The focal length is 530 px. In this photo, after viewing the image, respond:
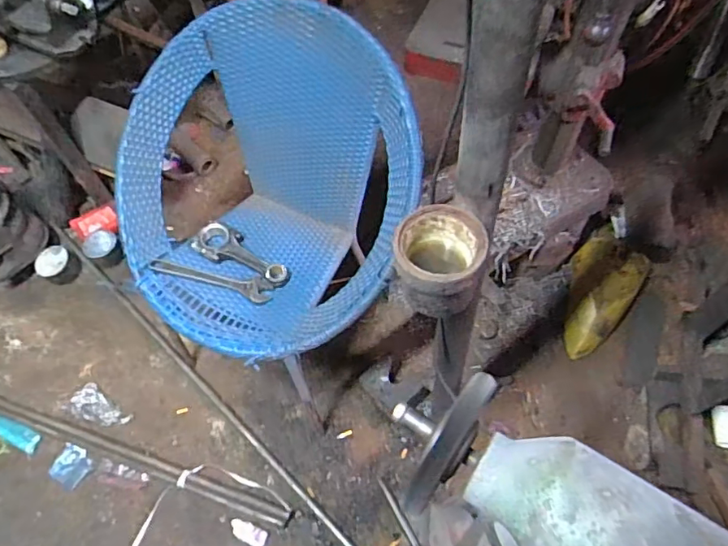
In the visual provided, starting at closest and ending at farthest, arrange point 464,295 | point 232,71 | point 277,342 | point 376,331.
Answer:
point 464,295 < point 277,342 < point 232,71 < point 376,331

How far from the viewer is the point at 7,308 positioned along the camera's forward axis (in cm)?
187.0

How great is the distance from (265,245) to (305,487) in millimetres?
664

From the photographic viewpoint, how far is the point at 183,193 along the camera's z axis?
6.806 ft

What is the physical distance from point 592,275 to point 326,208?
0.88 m

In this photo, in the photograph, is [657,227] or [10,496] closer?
[10,496]

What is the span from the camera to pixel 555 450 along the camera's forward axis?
45.1 centimetres

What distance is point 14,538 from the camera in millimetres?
1445

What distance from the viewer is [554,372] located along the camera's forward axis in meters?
1.60

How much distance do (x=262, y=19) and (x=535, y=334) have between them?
116.4cm

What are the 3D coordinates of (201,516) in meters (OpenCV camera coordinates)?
(-0.437, 0.656, 1.432)

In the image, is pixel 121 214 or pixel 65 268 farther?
pixel 65 268

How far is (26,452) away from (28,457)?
0.02 m

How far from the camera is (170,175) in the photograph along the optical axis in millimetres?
2047

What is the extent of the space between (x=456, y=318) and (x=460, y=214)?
1.053ft

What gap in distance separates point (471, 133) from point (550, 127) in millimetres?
1015

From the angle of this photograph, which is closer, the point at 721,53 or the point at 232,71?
the point at 232,71

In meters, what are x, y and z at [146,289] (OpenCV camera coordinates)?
(-0.525, 0.040, 1.283)

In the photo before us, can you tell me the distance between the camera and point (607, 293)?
1.65 meters

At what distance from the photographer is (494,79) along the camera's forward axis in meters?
0.50

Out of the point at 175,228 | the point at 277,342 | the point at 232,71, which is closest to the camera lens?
the point at 277,342

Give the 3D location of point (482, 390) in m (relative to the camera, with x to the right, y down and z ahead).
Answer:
(0.106, 0.105, 0.477)

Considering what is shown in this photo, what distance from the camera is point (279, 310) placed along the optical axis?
1.23 m
